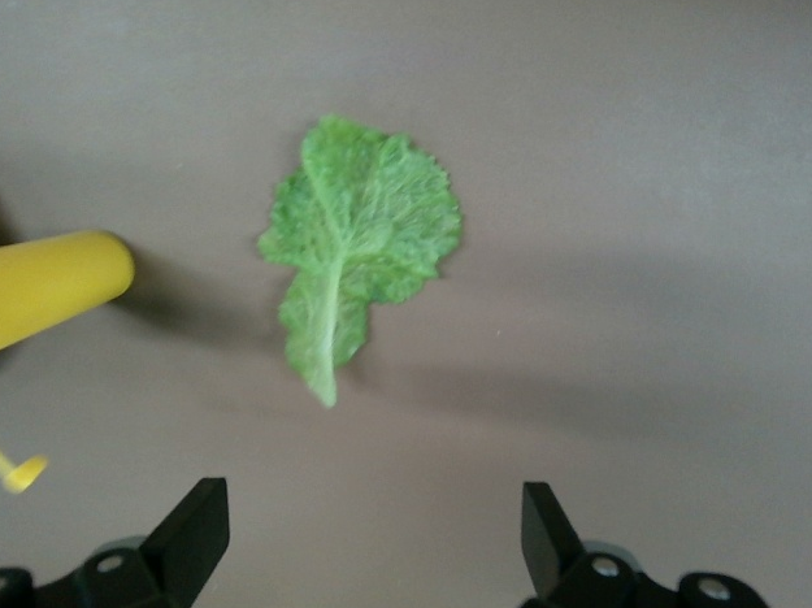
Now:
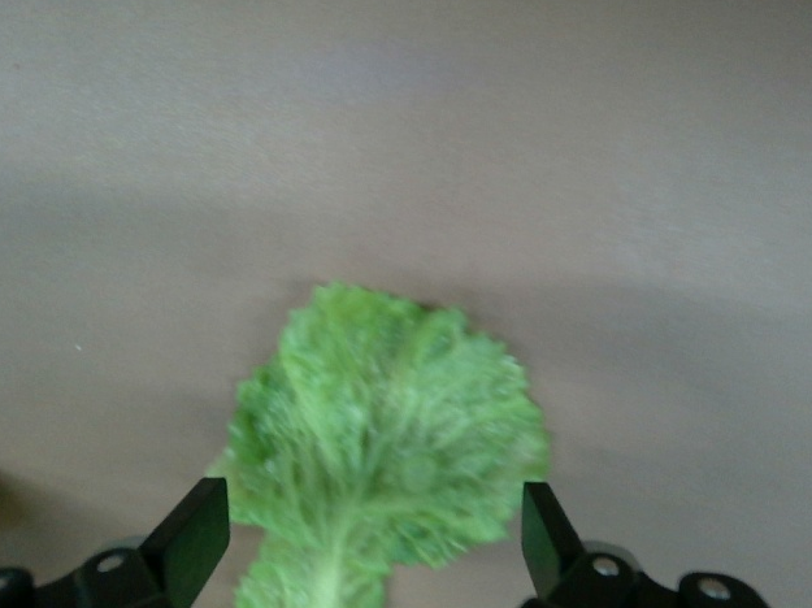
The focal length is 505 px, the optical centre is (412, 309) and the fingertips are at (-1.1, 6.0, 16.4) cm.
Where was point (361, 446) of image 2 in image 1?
[350, 216]
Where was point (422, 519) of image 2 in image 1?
[387, 265]
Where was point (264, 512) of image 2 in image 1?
[295, 257]
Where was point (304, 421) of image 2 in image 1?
[316, 200]
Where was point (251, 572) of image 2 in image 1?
[288, 293]
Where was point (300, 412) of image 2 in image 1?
[314, 196]
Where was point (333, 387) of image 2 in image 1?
[332, 176]
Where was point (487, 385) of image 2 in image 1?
[424, 183]
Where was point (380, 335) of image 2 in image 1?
[360, 153]
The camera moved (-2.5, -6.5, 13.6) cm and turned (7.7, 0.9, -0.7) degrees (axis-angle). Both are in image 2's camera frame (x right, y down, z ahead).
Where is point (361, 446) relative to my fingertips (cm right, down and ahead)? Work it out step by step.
In image 1: (350, 216)
Lens distortion: small
Without the rotation = (350, 216) rotated by (-7.7, -0.9, 0.7) degrees = (344, 284)
Shift in y = 284 - 446 = -162 px
Pixels from centre = 284 - 309 = -25 px
Depth = (focal length * move down - pixels from centre * move ahead) / shift = (505 * (-6.5) - (-25) * 13.6) / (-162) = (-3282.5 - (-340)) / (-162) = -2942.5 / (-162) = 18.2 cm
Right of the camera = (x - centre x) * depth / focal length = (361 - 412) * 18.2 / 505 = -1.8 cm
Down from the camera = (y - centre y) * depth / focal length = (446 - 309) * 18.2 / 505 = 4.9 cm
From the fingertips = (right, down, depth) - fingertips = (-1.8, 4.9, 18.2) - (-1.1, 6.0, 16.4) = (-0.7, -1.1, 1.8) cm
Between the fingers? no
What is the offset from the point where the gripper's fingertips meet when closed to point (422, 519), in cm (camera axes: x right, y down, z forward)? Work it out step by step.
In image 1: (387, 265)
Lens distortion: small
Without the rotation = (387, 265) rotated by (-7.7, -0.9, 0.7) degrees = (379, 333)
Shift in y = 333 - 519 = -186 px
Pixels from centre = 333 - 309 = 24 px
Depth = (focal length * move down - pixels from centre * move ahead) / shift = (505 * (-6.5) - 24 * 13.6) / (-186) = (-3282.5 - 326.4) / (-186) = -3608.9 / (-186) = 19.4 cm
Right of the camera = (x - centre x) * depth / focal length = (422 - 412) * 19.4 / 505 = 0.4 cm
Down from the camera = (y - centre y) * depth / focal length = (519 - 309) * 19.4 / 505 = 8.1 cm
From the fingertips = (right, down, depth) - fingertips = (0.4, 8.1, 19.4) - (-1.1, 6.0, 16.4) = (1.5, 2.1, 3.0) cm
Between the fingers? no
